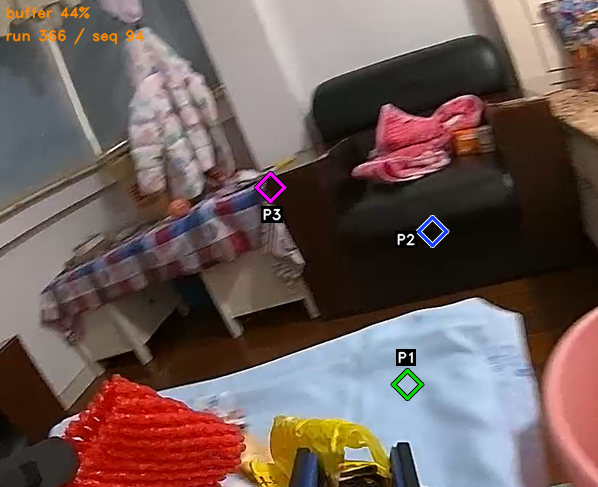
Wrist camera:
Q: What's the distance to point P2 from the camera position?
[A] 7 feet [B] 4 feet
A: B
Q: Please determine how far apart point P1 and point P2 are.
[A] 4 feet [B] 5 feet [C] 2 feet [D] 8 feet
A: A
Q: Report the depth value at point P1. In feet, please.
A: 1 foot
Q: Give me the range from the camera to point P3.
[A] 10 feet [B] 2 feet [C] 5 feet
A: C
